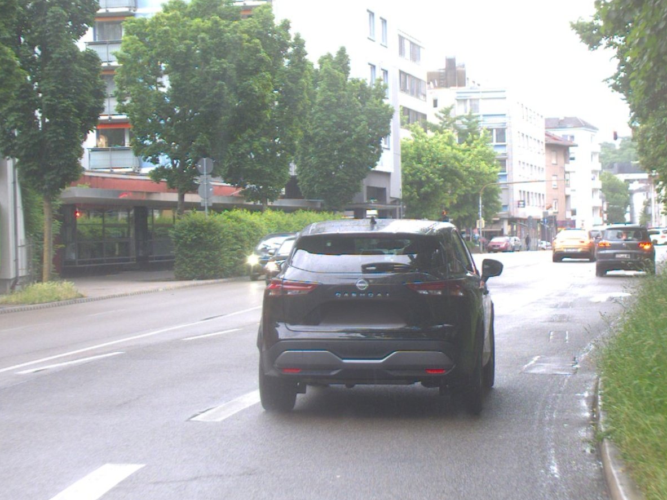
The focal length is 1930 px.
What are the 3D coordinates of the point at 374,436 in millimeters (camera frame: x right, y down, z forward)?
(311, 1396, 14616)

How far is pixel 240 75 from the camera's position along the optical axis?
65789mm

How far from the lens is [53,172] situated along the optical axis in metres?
48.9

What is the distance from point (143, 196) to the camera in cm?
6947

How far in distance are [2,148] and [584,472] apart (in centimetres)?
4120

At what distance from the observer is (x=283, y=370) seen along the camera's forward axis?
585 inches

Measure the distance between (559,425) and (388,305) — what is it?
1.61 metres

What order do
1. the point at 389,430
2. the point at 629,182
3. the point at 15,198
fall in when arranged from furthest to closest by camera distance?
the point at 15,198 > the point at 629,182 > the point at 389,430

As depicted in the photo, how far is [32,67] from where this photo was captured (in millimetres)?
41529

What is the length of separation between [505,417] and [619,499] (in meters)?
4.18

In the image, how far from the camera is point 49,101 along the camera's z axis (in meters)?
48.1

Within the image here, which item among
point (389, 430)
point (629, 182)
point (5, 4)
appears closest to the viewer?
point (389, 430)

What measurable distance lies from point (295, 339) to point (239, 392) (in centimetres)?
303

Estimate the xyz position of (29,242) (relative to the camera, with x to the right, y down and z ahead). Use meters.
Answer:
(-8.31, -0.22, 52.61)

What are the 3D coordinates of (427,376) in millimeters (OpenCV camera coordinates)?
(715, 958, 14711)

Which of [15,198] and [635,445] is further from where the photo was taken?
[15,198]

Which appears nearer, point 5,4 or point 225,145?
point 5,4

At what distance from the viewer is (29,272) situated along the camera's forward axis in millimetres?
52546

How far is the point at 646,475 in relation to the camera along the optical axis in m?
11.0

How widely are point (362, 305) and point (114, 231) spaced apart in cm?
6438

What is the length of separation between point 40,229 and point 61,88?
30.9 feet

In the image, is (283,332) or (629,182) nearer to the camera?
(283,332)

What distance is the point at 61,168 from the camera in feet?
160
